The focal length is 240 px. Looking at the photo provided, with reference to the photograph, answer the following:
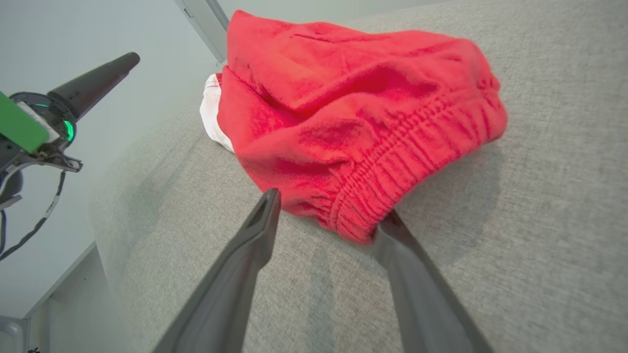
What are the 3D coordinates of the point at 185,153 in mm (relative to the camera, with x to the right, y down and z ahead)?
(-157, -26, 291)

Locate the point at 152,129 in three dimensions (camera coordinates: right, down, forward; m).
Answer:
(-0.291, -0.082, 0.426)

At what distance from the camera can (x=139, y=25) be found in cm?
82.3

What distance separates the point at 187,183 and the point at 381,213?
8.73 inches

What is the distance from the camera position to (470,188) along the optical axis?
4.69 inches

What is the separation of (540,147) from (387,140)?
8.7 cm

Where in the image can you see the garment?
(353, 97)

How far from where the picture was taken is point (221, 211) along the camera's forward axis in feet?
0.639

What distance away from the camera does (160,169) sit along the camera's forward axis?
300 mm

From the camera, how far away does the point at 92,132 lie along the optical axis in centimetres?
83.9

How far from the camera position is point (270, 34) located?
18.8 centimetres

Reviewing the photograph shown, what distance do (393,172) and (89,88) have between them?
10.05 inches

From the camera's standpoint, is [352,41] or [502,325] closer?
[502,325]

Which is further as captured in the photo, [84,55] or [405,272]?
[84,55]

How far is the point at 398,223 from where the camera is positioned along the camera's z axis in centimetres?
8.8

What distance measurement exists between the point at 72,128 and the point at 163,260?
130mm

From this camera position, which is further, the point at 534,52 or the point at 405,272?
the point at 534,52

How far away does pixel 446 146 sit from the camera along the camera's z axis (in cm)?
8.3
